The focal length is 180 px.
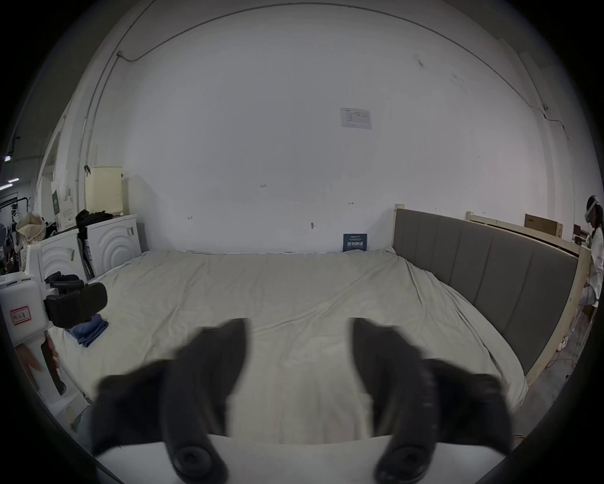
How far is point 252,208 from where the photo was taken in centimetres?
121.6

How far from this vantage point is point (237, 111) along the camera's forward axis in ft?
3.404

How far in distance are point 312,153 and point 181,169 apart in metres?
1.040

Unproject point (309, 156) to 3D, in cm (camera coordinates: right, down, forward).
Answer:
(4.7, -58.2, 112.0)

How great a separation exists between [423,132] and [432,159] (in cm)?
23.4

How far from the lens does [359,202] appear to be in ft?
3.876

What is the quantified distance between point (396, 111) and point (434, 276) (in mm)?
1206

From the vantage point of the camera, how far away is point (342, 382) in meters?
0.296

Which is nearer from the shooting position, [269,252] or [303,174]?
[303,174]

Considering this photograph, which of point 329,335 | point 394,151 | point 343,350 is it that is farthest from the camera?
point 394,151

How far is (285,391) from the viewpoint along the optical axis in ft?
0.922

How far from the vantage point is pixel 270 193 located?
1189 millimetres

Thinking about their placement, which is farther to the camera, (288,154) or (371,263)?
(288,154)

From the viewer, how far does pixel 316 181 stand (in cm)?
116.2

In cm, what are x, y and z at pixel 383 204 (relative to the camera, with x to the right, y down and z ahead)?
(57.9, -27.5, 117.4)

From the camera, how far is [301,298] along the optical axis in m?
0.628

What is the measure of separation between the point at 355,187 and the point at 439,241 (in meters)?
0.691

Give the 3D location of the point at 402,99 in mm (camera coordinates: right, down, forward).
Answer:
(789, -1122, 958)

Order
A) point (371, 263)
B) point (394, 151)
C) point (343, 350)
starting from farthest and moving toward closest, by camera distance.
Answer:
point (394, 151)
point (371, 263)
point (343, 350)

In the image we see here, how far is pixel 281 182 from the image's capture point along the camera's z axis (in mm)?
1169

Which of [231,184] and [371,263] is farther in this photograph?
[231,184]

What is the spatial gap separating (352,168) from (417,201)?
573 mm

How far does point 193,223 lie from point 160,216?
0.398 meters
